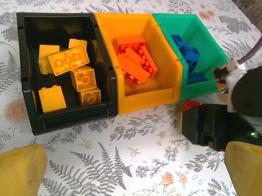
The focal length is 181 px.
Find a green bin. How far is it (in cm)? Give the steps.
Location: (204, 44)
Edges: (183, 14), (209, 93)
Size in the image = √((209 − 183)² + (93 − 14)²) = 83 px
Real size ≈ 18.2 cm
Depth = focal length × real size ÷ size in the image = 181 × 18.2 ÷ 83 = 39.7 cm
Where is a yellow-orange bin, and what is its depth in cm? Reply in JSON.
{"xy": [172, 87], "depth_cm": 32.7}
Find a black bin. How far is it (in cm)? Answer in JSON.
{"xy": [28, 94], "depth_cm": 21.6}
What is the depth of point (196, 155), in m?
0.316
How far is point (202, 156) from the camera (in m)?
0.318
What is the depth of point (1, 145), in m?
0.243
